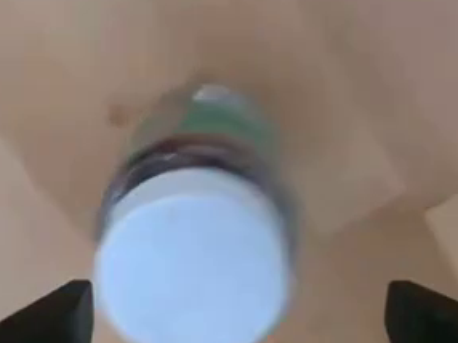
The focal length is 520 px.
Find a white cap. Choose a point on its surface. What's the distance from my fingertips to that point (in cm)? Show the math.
Where the fingertips would meet: pixel (256, 303), depth ~ 10.9 cm
White cap: pixel (194, 263), depth ~ 13.0 cm
Ahead = object depth - fingertip depth = 13.0 - 10.9 = 2.1 cm
Right of the fingertips ~ -1.3 cm
Down from the fingertips ~ -0.6 cm
Distance = sqrt(ahead**2 + right**2 + down**2) = sqrt(2.1**2 + (-1.3)**2 + (-0.6)**2) = 2.5 cm
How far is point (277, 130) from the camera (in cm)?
23.6
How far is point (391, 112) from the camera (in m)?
0.231
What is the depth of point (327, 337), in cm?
28.3
